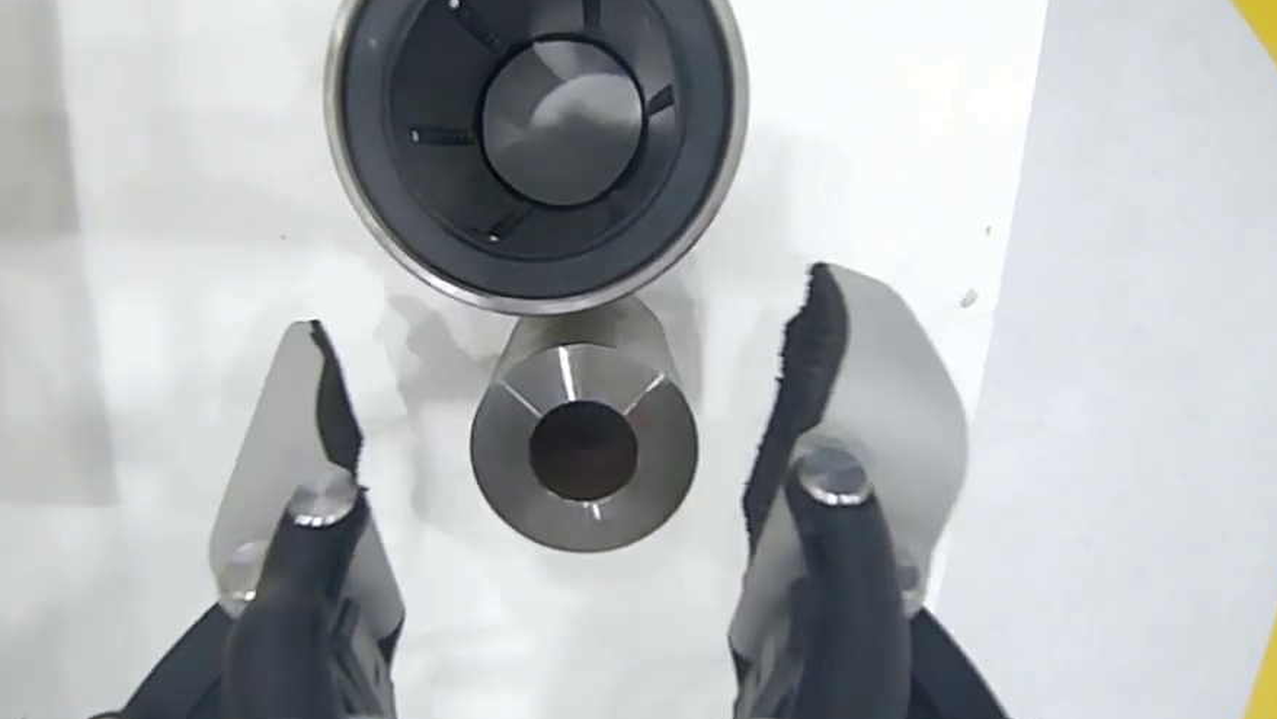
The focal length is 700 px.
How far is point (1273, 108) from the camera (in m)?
0.66
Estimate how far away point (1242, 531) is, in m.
0.76
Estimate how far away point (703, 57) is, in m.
0.08
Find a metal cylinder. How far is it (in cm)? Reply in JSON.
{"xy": [588, 449], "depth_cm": 11.2}
